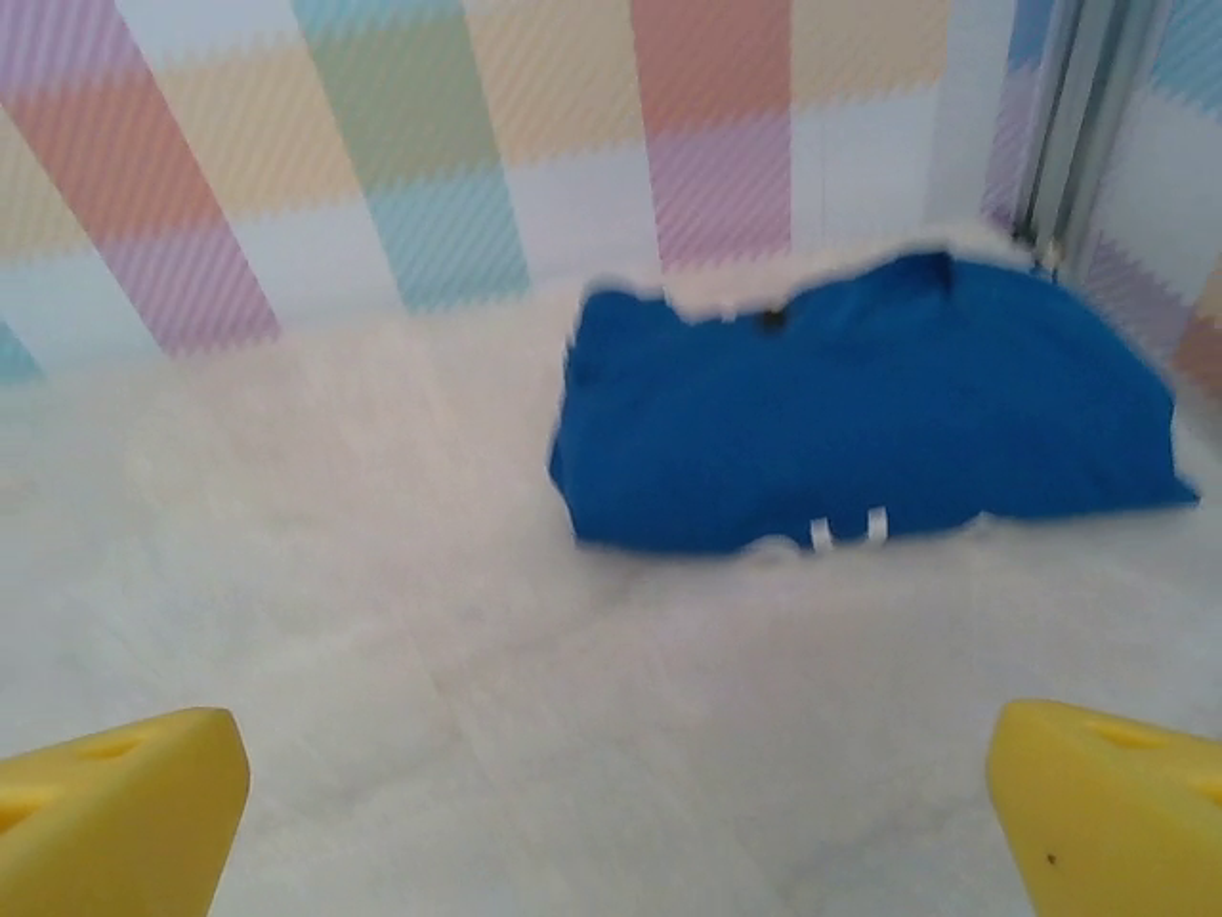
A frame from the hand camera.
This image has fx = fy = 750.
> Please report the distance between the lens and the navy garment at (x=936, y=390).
30.1 centimetres.
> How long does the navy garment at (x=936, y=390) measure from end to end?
24.0 centimetres.
